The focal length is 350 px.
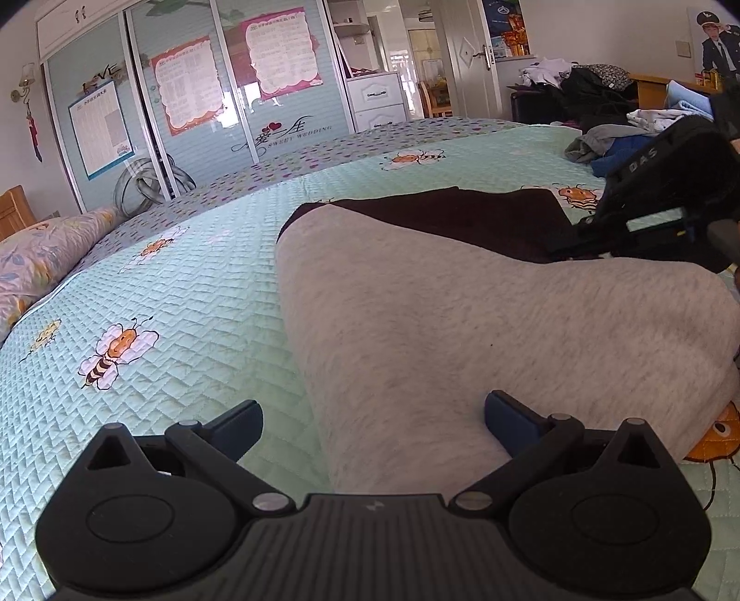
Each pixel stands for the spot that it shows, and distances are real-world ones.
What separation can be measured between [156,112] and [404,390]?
2.580 meters

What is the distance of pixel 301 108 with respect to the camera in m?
2.005

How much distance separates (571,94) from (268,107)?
1873mm

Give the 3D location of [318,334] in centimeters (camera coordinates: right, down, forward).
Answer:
(-2.8, 0.7, 17.3)

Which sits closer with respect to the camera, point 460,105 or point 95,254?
point 95,254

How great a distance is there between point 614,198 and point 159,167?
2.557 m

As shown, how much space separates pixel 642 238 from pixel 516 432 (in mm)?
176

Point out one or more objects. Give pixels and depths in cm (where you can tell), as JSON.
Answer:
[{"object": "grey garment", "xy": [439, 332]}, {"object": "mint bee-print bedspread", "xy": [162, 300], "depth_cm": 38.5}, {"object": "floral pillow", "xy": [42, 259]}]

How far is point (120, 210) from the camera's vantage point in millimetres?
1908

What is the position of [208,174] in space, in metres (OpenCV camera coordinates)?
(-1.145, -1.011, 2.055)

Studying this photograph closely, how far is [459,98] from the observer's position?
2711mm

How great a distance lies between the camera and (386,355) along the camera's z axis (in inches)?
5.83

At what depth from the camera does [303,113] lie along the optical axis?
2.027 meters

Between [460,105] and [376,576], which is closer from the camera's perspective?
[376,576]

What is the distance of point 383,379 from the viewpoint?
139mm

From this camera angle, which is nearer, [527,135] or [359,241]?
[359,241]

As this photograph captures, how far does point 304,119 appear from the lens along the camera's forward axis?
2047 mm

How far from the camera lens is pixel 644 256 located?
176 millimetres
